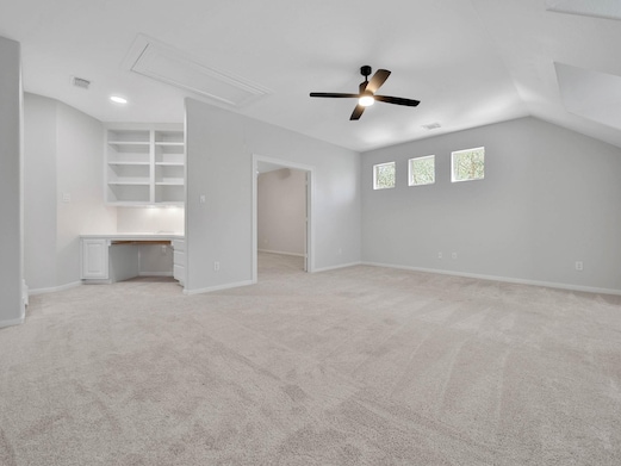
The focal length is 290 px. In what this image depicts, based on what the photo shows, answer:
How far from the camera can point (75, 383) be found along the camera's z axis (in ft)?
6.19

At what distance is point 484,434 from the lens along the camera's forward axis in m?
1.24

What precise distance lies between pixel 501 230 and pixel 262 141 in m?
4.46

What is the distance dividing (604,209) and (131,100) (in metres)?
6.93

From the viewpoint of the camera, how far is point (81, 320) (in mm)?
3146

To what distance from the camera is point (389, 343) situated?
2271 millimetres

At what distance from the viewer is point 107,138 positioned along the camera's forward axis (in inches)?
209

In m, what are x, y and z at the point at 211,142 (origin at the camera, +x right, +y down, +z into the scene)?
(-1.46, -1.37, 4.49)

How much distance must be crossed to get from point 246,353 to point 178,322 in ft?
3.76

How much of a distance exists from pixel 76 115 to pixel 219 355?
15.7 feet

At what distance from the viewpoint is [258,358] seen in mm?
2123

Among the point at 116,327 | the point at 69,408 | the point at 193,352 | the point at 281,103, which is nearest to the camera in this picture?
the point at 69,408

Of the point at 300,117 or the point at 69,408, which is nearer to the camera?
the point at 69,408

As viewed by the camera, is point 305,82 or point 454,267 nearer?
point 305,82

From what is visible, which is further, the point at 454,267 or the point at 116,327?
the point at 454,267

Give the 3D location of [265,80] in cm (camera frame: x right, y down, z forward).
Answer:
(-53, -189, 362)

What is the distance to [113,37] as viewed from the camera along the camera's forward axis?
288cm

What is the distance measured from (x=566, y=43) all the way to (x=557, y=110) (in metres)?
1.96

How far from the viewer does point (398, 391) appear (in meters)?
1.62

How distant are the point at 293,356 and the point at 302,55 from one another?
9.55ft

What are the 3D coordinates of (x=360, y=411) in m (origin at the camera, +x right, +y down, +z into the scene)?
(0.27, 0.93, 1.46)

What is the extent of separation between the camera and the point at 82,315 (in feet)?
10.9

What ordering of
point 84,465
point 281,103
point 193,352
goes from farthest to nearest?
1. point 281,103
2. point 193,352
3. point 84,465
